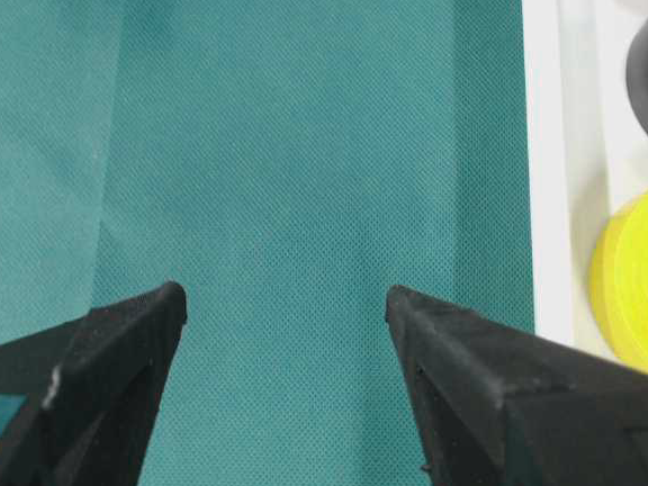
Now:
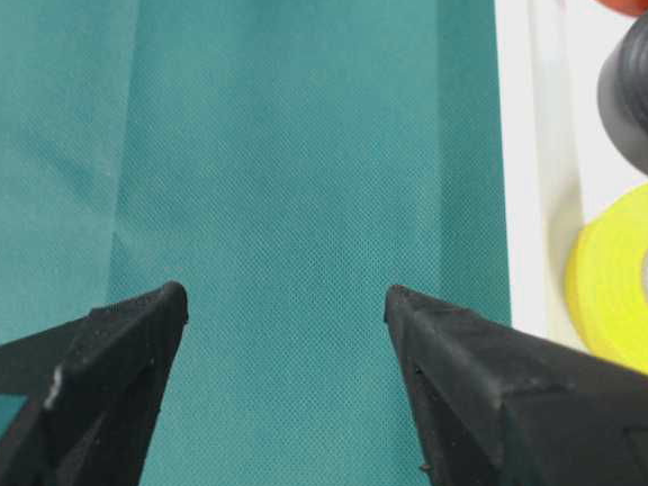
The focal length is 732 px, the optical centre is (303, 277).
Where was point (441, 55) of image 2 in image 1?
[458, 29]
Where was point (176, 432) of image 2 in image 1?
[168, 439]
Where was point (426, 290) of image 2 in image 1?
[439, 286]
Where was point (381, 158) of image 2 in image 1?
[392, 141]
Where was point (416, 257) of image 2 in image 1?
[429, 250]
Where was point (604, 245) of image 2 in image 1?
[634, 241]
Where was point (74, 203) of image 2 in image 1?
[58, 188]
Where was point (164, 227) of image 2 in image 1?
[156, 216]
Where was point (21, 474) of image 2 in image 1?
on the gripper
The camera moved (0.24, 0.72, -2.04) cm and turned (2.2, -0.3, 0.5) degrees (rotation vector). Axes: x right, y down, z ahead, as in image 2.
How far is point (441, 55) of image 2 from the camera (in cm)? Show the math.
In image 1: (458, 29)
Lens distortion: small
Corrected for the turn = (458, 29) rotated by (-2.2, 0.3, -0.5) degrees = (458, 58)
Disparity in x = 458 − 441 = 17 px
Pixels from centre = 458 − 303 = 155 px
Depth = (focal length × move right − pixels from centre × move ahead) / disparity = (732 × 0.24 − 155 × (-2.04)) / 17 = (175.68 − (-316.2)) / 17 = 491.88 / 17 = 28.9 cm
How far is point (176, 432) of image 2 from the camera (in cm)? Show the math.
In image 1: (168, 439)
Lens distortion: small
Corrected for the turn = (168, 439) rotated by (-2.2, 0.3, -0.5) degrees = (172, 470)
Disparity in y = 470 − 432 = 38 px
Pixels from centre = 470 − 277 = 193 px
Depth = (focal length × move down − pixels from centre × move ahead) / disparity = (732 × 0.72 − 193 × (-2.04)) / 38 = (527.04 − (-393.72)) / 38 = 920.76 / 38 = 24.2 cm
